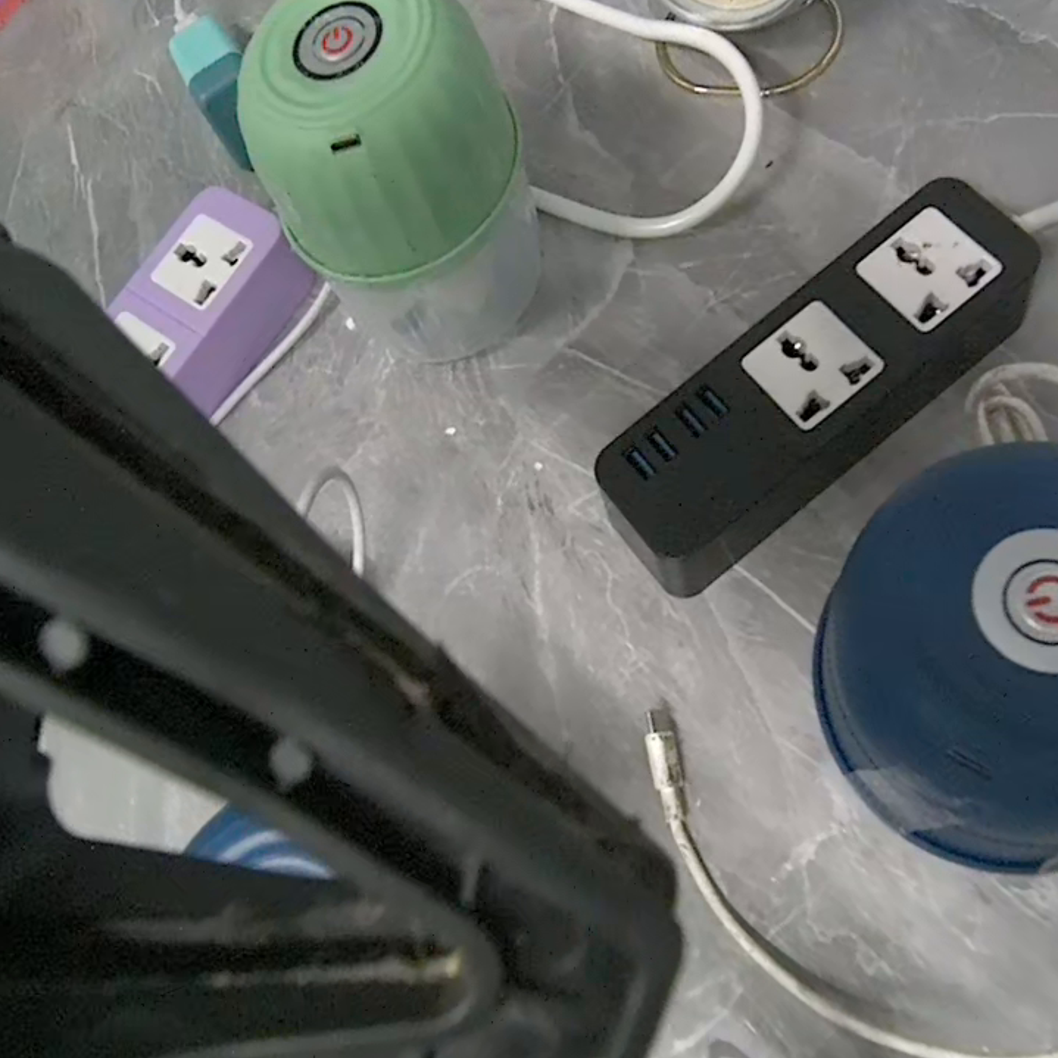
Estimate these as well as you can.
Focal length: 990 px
In the wrist camera image, does the black power strip need to be moved right or left to be at the mint green grinder?
left

Robot gripper fingers open to 0.13 m: is the black power strip too wide to fit between them? (yes/no)
No.

Picture-wise, is the mint green grinder up or down from the black power strip?
up

